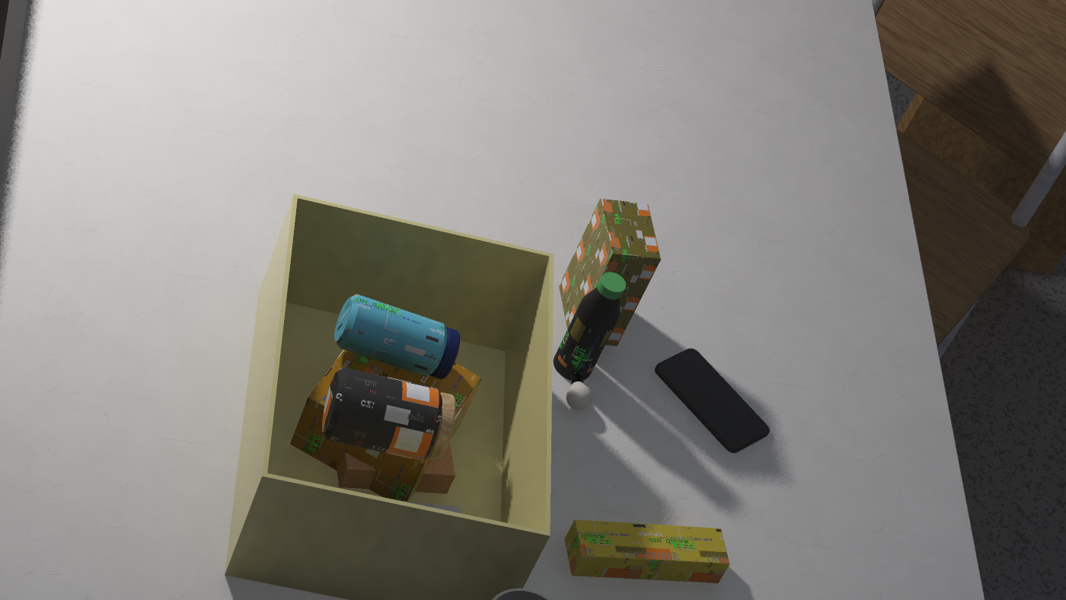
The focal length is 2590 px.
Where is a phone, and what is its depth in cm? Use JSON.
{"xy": [712, 400], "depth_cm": 306.2}
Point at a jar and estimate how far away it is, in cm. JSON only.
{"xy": [388, 415], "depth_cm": 269.4}
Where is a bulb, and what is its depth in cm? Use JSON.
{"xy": [579, 393], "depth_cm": 297.5}
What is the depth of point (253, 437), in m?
2.70
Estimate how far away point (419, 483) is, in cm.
282.5
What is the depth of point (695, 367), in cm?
308.9
